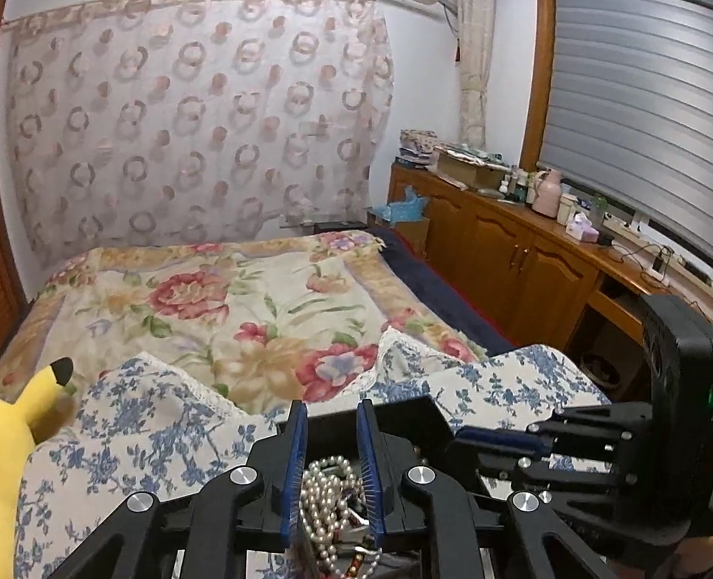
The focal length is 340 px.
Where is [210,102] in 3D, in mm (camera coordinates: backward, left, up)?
(-1539, 767, 1046)

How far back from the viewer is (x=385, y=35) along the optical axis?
1.73 m

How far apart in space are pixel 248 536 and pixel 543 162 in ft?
7.10

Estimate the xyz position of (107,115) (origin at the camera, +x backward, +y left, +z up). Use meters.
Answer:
(-1.279, 1.282, 0.981)

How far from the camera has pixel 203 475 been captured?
23.0 centimetres

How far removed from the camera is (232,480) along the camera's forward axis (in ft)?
0.23

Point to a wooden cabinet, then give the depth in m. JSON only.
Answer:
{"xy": [511, 248], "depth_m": 1.476}

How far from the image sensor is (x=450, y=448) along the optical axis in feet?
0.58

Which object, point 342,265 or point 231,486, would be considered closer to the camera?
point 231,486

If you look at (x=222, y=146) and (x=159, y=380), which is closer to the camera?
(x=159, y=380)

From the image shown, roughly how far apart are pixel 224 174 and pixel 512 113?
5.745ft

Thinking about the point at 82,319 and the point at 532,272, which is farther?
the point at 532,272

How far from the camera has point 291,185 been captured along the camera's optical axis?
1.99 m

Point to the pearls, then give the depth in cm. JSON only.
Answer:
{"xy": [328, 492], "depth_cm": 20.9}

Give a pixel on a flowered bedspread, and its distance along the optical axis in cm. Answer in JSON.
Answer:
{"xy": [234, 303], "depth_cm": 95.5}

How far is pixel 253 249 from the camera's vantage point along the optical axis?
128.0cm

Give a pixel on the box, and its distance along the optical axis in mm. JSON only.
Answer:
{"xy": [400, 414], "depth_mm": 265}

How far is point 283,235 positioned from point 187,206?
2.104 feet

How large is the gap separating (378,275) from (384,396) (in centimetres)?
88.8

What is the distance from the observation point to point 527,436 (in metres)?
0.17

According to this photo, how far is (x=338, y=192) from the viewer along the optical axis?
2125mm
